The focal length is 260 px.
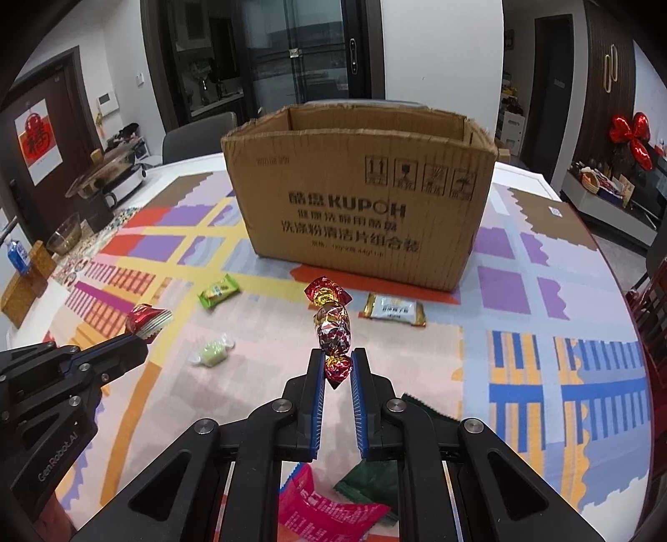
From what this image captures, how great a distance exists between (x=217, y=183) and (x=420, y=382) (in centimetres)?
54.9

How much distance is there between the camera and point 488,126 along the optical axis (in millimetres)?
975

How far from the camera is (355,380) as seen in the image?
0.094m

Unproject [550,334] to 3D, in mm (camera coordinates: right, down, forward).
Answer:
(228, 51, 202)

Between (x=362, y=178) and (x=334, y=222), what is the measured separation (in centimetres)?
5.5

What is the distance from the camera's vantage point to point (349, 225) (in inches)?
8.82

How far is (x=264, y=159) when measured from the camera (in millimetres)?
196

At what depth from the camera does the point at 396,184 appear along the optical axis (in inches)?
7.05

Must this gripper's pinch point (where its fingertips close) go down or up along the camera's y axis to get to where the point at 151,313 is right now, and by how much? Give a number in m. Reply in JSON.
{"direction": "up", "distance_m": 0.020}

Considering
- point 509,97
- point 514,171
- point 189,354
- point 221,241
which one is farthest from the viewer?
point 509,97

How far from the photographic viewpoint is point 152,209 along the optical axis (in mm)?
471

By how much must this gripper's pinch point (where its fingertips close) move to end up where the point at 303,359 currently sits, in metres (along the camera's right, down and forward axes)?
(-0.031, 0.027, 0.088)

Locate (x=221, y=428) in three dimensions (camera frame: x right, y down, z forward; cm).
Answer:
(-3.7, 4.6, 6.8)

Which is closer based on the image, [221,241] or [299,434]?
[299,434]

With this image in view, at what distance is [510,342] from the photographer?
206 mm

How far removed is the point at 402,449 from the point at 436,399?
0.468ft

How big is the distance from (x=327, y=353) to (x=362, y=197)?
133mm

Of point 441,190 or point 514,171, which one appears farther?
point 514,171

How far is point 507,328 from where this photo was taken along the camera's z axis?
21.6 centimetres

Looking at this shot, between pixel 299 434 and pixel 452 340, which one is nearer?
pixel 299 434

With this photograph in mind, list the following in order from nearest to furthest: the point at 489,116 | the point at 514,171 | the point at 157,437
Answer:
the point at 157,437
the point at 514,171
the point at 489,116

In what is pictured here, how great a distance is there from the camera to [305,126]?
0.971ft

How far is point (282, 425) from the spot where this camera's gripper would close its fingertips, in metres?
0.061

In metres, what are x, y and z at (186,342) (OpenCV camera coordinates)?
(-0.159, 0.058, 0.234)

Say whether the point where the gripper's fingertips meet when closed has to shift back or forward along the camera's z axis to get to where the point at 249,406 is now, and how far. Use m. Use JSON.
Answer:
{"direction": "forward", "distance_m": 0.061}

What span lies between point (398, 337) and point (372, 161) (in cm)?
14.9

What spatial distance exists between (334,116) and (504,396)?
14.15 inches
